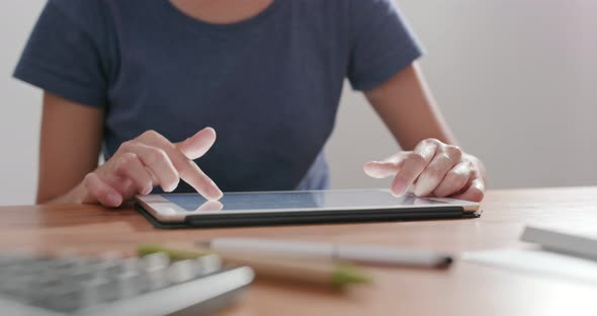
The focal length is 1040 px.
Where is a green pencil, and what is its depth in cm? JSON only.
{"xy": [277, 266], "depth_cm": 54.6}
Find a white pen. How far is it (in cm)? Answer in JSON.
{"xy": [333, 252], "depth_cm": 57.3}
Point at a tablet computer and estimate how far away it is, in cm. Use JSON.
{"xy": [296, 208], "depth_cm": 73.2}
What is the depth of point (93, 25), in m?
1.05
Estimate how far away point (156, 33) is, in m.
1.07
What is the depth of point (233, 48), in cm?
108.7
